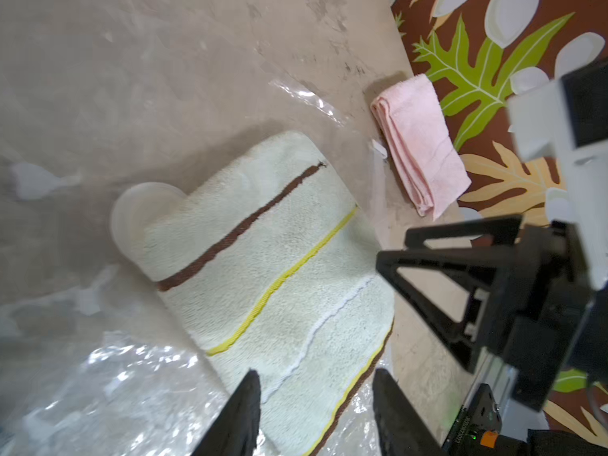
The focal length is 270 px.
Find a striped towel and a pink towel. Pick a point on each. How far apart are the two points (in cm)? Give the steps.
Striped towel: at (257, 259), depth ~ 18.6 cm
Pink towel: at (404, 109), depth ~ 38.9 cm
Offset across the image ~ 24.8 cm
Depth offset = 38.9 - 18.6 = 20.3 cm
Straight-line distance = sqrt(offset across the image**2 + depth offset**2) = sqrt(24.8**2 + 20.3**2) = 32.0 cm
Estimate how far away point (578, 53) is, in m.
0.409
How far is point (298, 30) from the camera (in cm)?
32.7
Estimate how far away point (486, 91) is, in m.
0.505
